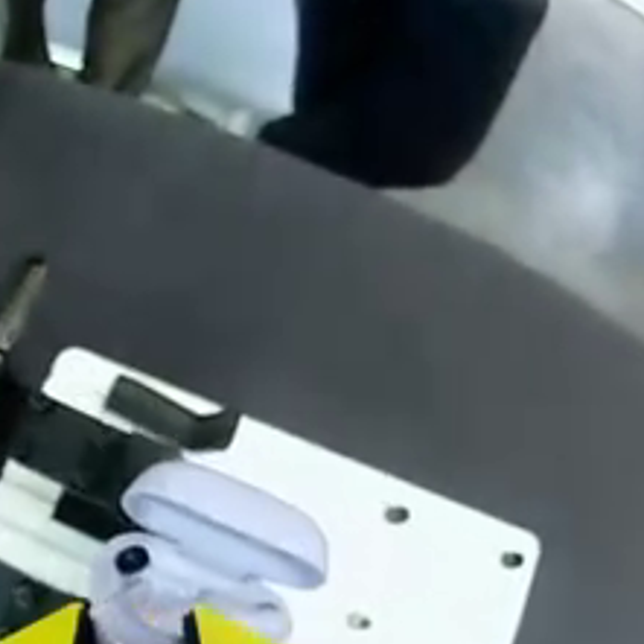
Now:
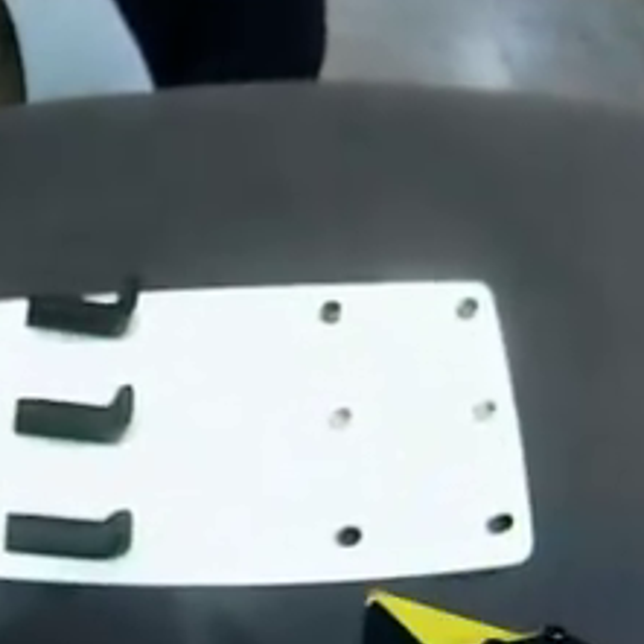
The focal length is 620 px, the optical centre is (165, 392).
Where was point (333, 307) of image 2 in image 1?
[402, 512]
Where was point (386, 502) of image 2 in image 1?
out of view
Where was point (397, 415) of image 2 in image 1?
[407, 637]
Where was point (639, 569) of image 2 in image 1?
out of view
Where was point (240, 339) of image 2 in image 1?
[303, 507]
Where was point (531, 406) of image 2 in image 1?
out of view
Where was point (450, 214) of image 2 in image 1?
[540, 450]
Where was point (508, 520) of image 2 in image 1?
out of view
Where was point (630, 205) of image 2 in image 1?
out of view
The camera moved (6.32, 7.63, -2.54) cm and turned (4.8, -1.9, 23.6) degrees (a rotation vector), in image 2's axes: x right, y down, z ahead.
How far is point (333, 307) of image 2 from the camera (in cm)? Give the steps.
In image 1: (402, 512)
Lens distortion: too large to triangulate
Depth by eye ~ 31.8 cm
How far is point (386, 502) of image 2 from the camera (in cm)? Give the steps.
In image 1: out of view, so can't triangulate
Depth by eye ~ 28.4 cm
